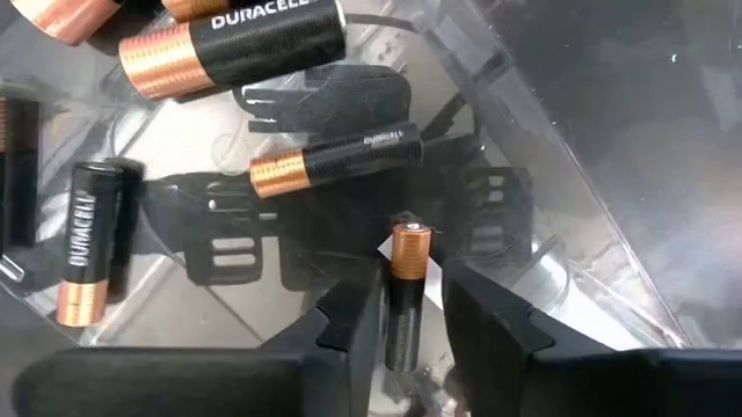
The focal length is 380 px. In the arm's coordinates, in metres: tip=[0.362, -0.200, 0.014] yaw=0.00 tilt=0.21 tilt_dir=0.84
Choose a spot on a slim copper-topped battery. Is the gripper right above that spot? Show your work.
Slim copper-topped battery: at (406, 291)
Going straight down, the gripper lands at: (409, 276)
Gap right in the picture ≈ -0.003 m
Gap up in the picture ≈ 0.000 m
Picture right, in the arm's axes = (cos(yaw), sin(yaw)) = (cos(0.00), sin(0.00)) = (1.000, 0.000)
Picture up, in the arm's axes = (-sin(yaw), cos(yaw)) = (0.000, 1.000)
Move = gap right * picture right + gap up * picture up = -0.003 * (1.000, 0.000) + 0.000 * (0.000, 1.000) = (-0.003, 0.000) m
New position = tip + move = (0.362, -0.200) + (-0.003, 0.000) = (0.359, -0.200) m
Length of the move = sqrt((-0.003)^2 + 0.000^2) = 0.003 m
Lined up (within 0.02 m)? 0.003 < 0.02, so yes
